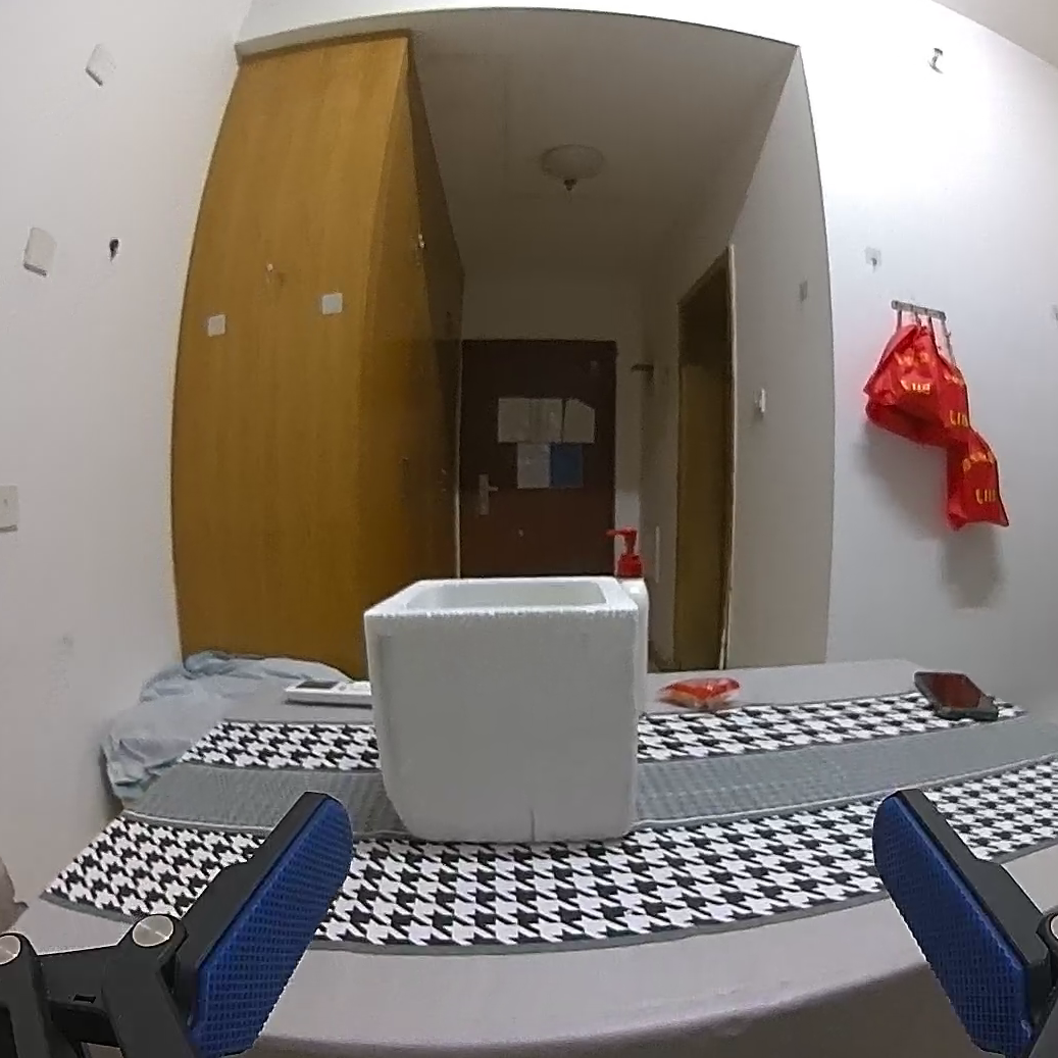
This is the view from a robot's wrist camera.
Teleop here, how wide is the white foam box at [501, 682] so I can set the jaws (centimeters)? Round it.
approximately 17 cm
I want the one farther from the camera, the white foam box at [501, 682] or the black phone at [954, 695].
the black phone
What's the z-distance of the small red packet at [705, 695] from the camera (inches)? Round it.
approximately 27 in
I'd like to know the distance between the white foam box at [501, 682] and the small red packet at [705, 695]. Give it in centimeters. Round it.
approximately 36 cm
